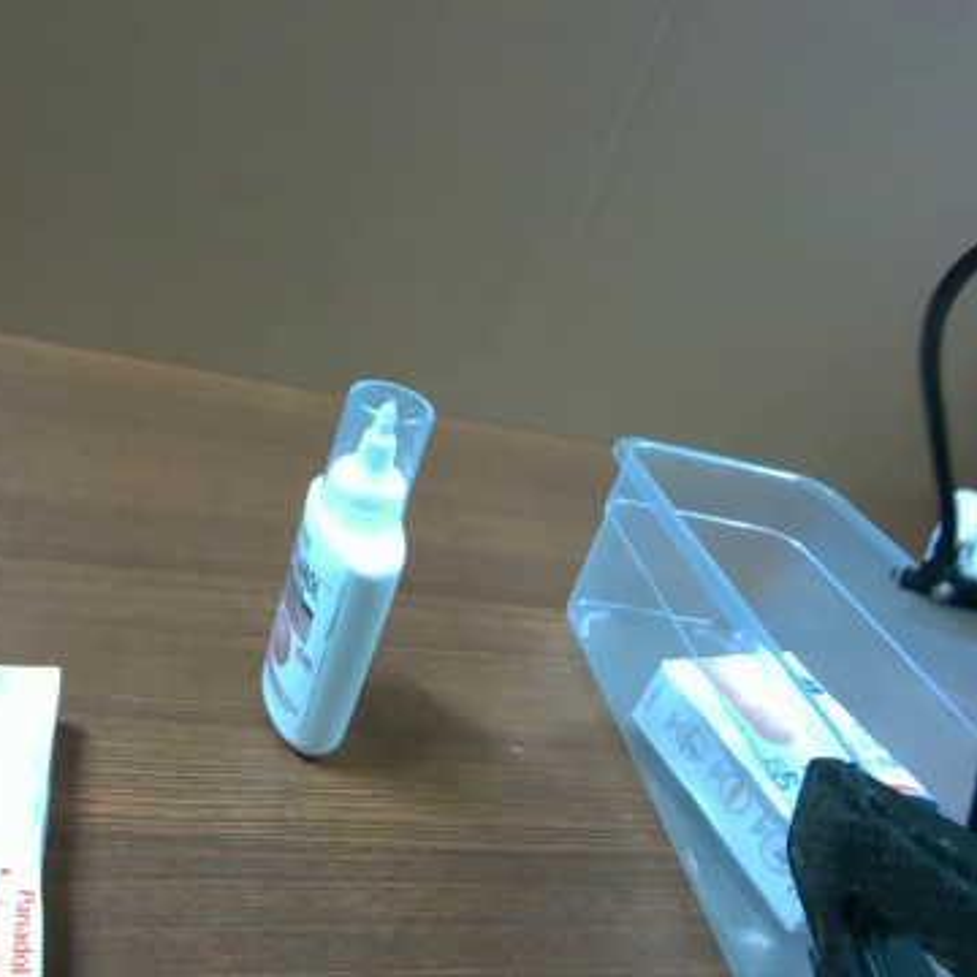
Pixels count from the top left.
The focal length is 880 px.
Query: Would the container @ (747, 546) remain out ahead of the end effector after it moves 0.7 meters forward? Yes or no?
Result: No.
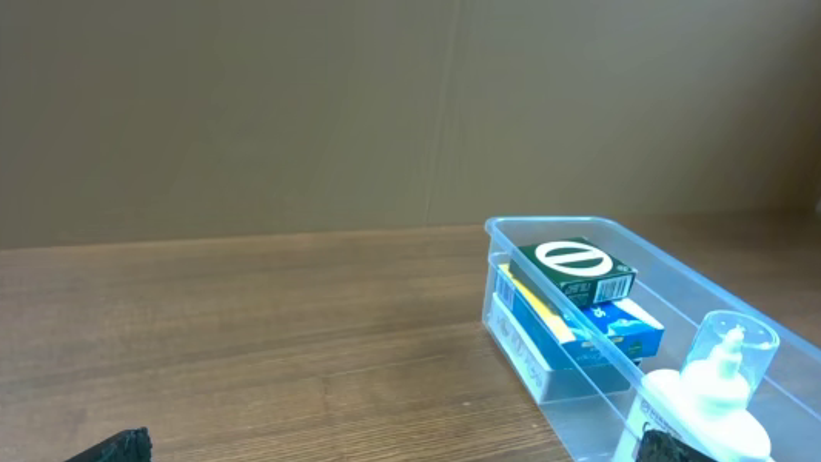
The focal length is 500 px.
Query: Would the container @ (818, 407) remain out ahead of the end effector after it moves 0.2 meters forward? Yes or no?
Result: No.
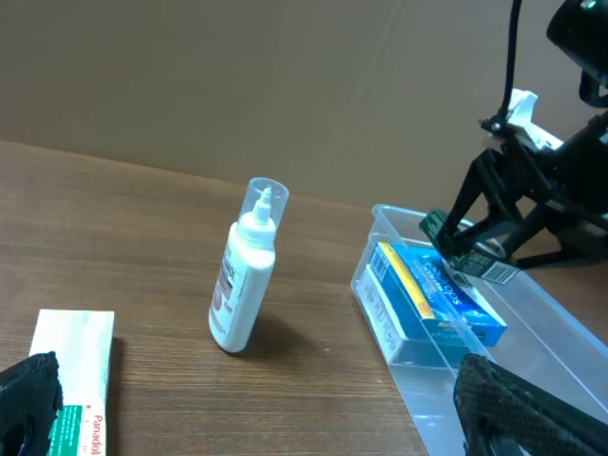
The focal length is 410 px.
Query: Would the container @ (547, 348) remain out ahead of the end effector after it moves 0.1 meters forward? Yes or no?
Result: Yes.
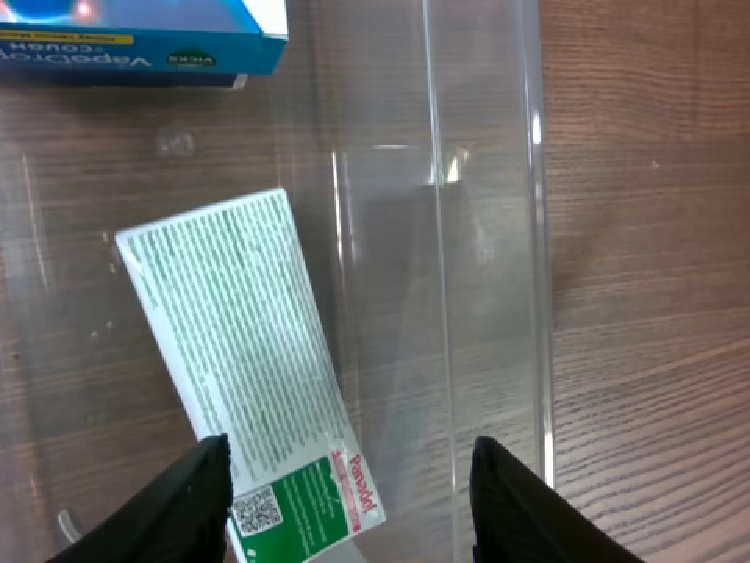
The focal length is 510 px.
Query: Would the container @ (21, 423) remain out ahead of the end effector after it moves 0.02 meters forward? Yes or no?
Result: Yes.
